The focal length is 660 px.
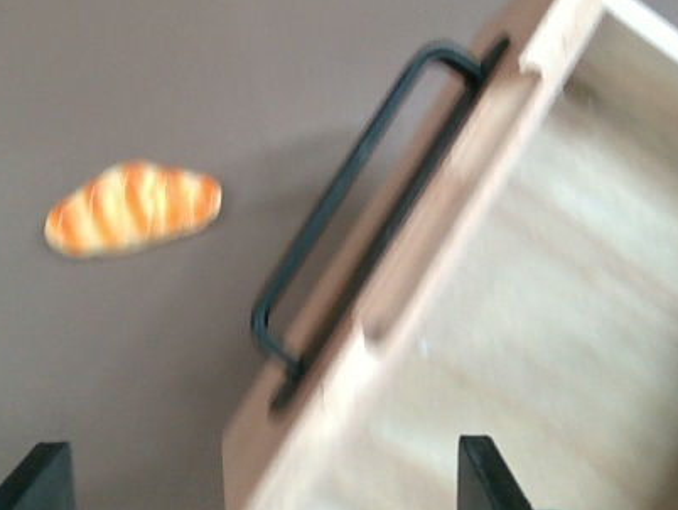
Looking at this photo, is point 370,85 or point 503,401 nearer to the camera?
point 503,401

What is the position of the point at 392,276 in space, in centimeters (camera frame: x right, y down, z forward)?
(2.1, 0.8, 26.3)

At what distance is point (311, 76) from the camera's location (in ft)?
1.786

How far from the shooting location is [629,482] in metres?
0.367

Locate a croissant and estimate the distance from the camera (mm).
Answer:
[130, 210], 493 mm

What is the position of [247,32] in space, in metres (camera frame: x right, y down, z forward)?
(-0.077, -0.186, 0.533)

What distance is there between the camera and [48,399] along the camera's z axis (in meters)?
0.499

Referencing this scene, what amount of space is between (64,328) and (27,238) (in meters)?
0.075

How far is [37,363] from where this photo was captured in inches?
19.59

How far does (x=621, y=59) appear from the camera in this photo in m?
0.341

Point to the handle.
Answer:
(333, 198)

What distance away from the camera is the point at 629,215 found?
377mm

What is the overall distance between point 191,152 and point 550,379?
321 millimetres

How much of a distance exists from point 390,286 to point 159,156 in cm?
31.8

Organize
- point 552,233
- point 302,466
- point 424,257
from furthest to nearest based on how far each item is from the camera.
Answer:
point 552,233, point 424,257, point 302,466

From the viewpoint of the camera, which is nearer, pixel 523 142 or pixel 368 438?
pixel 523 142

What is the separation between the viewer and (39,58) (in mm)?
499

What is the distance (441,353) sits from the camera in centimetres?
34.8

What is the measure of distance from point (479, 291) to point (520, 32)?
13.4 cm
